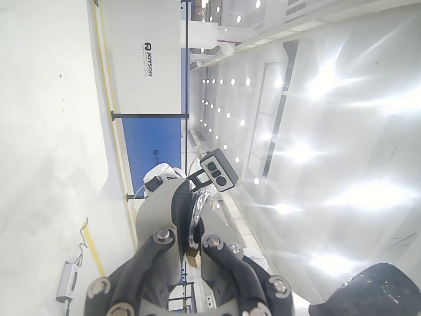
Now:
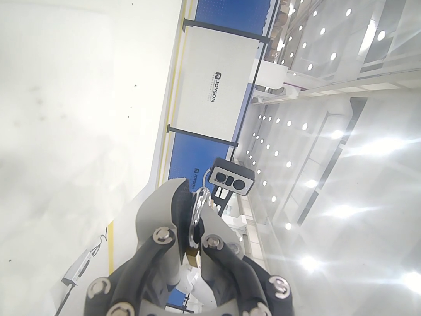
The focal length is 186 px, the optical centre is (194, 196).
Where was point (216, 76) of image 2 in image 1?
[146, 47]
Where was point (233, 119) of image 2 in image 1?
[177, 89]
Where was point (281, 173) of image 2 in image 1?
[237, 133]
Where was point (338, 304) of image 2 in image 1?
[314, 234]
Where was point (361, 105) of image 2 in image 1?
[294, 48]
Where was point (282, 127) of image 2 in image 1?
[227, 87]
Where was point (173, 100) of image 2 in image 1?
[109, 84]
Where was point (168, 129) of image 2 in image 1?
[113, 116]
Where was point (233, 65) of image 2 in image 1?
[161, 31]
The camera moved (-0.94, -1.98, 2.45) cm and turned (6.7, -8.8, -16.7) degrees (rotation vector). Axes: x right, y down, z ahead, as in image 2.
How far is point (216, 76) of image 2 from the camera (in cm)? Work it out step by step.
Same point in image 1: (146, 47)
Lens distortion: too large to triangulate
Depth ≈ 257.9 cm
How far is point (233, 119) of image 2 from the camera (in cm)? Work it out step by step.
Same point in image 1: (177, 89)
Lens distortion: small
With the camera's turn undone = (177, 89) rotated by (-6.7, 8.8, 16.7) degrees = (232, 119)
Disparity in x = 232 - 233 = -1 px, too small to triangulate
Depth ≈ 281.3 cm
